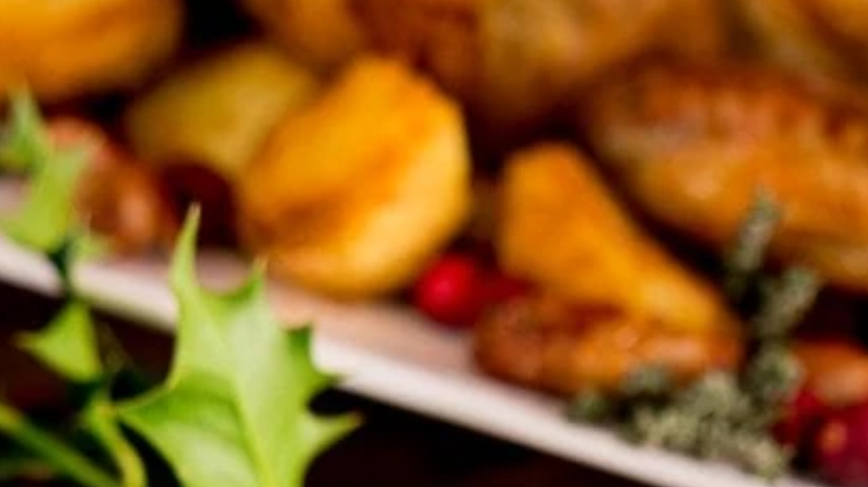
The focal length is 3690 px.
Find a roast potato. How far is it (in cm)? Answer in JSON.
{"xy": [358, 181], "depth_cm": 68.3}
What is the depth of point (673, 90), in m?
0.68
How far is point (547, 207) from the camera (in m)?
0.68
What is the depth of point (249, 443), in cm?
57.2
